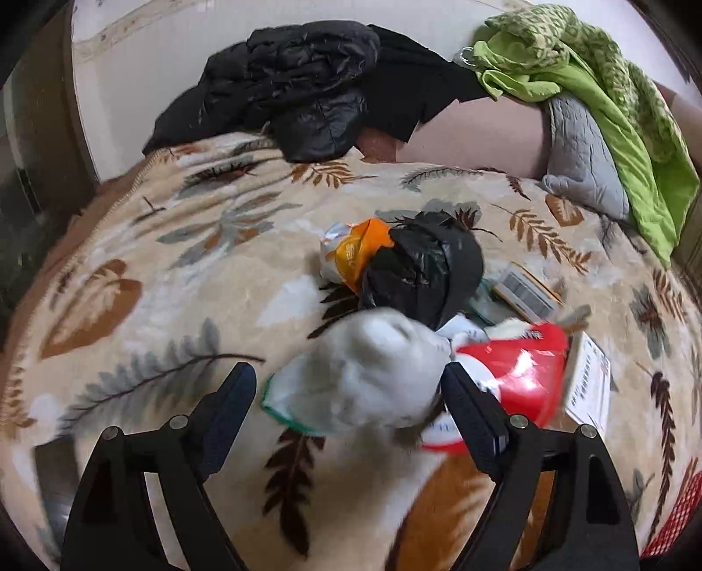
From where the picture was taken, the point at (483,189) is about thirty-nine centimetres away.
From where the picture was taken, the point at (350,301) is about twenty-one centimetres away.
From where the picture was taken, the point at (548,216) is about thirty-five centimetres away.
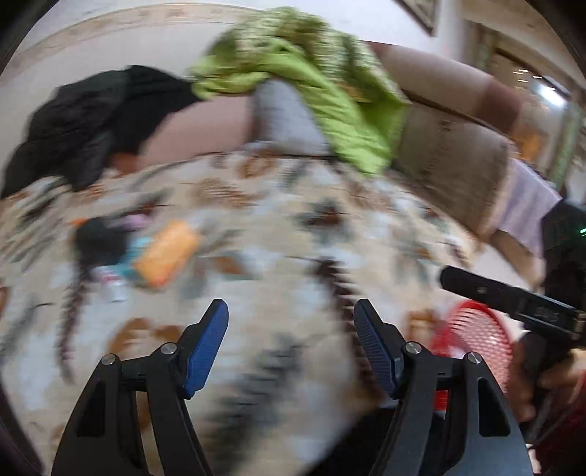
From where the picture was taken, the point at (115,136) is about forty-three centimetres away.
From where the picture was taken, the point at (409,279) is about thirty-four centimetres away.
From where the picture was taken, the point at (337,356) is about twenty-three centimetres away.
